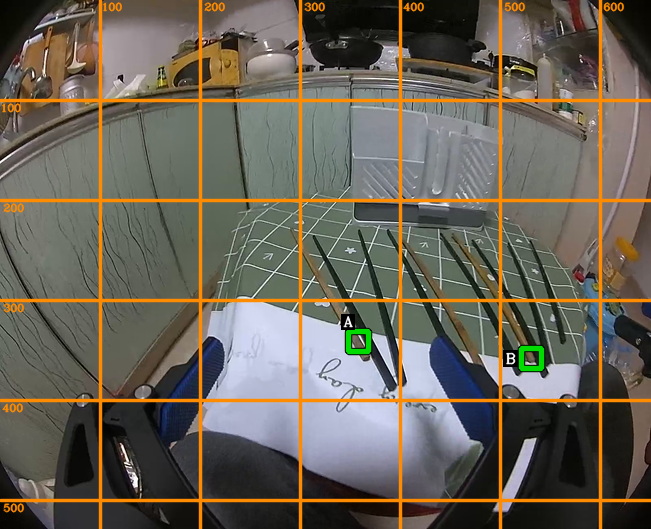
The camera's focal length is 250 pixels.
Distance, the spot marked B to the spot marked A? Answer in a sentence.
The spot marked B and the spot marked A are 7.2 inches apart.
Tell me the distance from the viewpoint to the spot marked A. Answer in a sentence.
From the lens, the spot marked A is about 8.5 inches away.
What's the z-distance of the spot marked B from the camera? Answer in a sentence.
The scene depth at the spot marked B is 6.9 inches.
